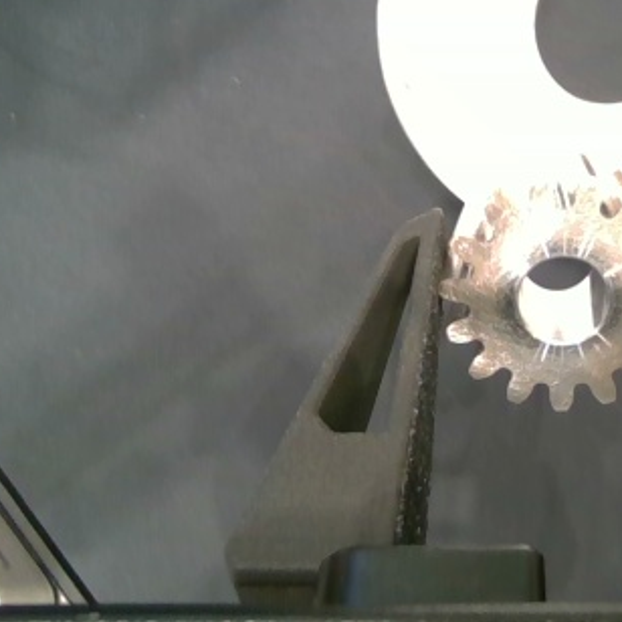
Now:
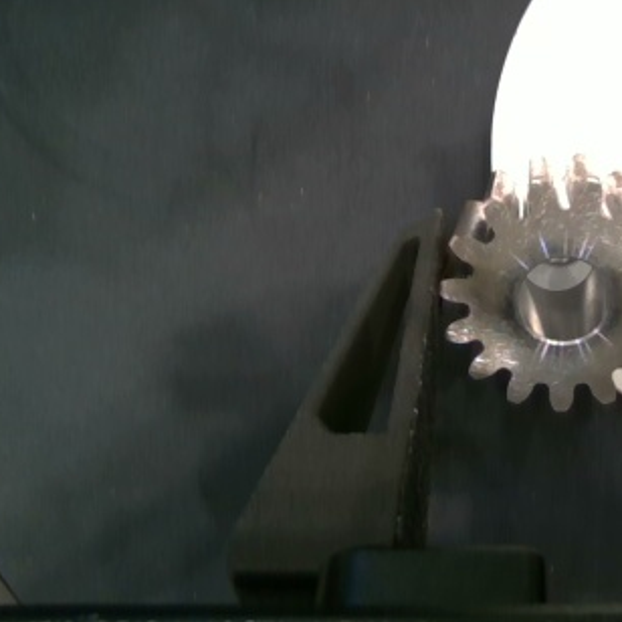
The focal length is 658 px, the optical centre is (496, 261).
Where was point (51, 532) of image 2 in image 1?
[24, 397]
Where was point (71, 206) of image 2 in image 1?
[45, 105]
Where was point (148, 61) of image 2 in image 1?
out of view
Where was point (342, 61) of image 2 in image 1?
out of view
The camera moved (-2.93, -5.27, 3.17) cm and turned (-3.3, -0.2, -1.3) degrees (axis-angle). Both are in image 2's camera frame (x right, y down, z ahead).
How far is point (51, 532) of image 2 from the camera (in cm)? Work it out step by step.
In image 1: (24, 397)
Lens distortion: small
Without the rotation = (24, 397) rotated by (3.3, 0.2, 1.3) degrees = (30, 347)
Parallax in y = 347 - 532 = -185 px
Pixels from centre = 347 - 261 = 86 px
Depth = (focal length * move down - pixels from centre * move ahead) / parallax = (658 * (-5.27) - 86 * 3.17) / (-185) = (-3467.66 - 272.62) / (-185) = -3740.28 / (-185) = 20.2 cm
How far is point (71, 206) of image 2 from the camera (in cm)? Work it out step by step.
In image 1: (45, 105)
Lens distortion: small
Without the rotation = (45, 105) rotated by (3.3, 0.2, 1.3) degrees = (45, 54)
Parallax in y = 54 - 206 = -152 px
Pixels from centre = 54 - 261 = -207 px
Depth = (focal length * move down - pixels from centre * move ahead) / parallax = (658 * (-5.27) - (-207) * 3.17) / (-152) = (-3467.66 - (-656.19)) / (-152) = -2811.47 / (-152) = 18.5 cm
